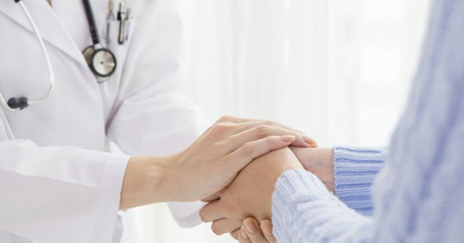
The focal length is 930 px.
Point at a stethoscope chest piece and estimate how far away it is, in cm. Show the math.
Location: (100, 62)
Endpoints: (89, 46), (109, 76)
Apparent size = √((109 - 89)² + (76 - 46)²) = 36 px
True size ≈ 4.8 cm
Depth = focal length · true size / apparent size = 930 · 4.8 / 36 = 124.0 cm
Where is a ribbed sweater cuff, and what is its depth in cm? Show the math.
Location: (356, 176)
Endpoints: (356, 211), (357, 147)
Apparent size = √((357 - 356)² + (211 - 147)²) = 64 px
True size ≈ 7.5 cm
Depth = focal length · true size / apparent size = 930 · 7.5 / 64 = 109.0 cm
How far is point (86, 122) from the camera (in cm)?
121.5
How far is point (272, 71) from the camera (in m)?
1.566
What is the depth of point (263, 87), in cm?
158.3
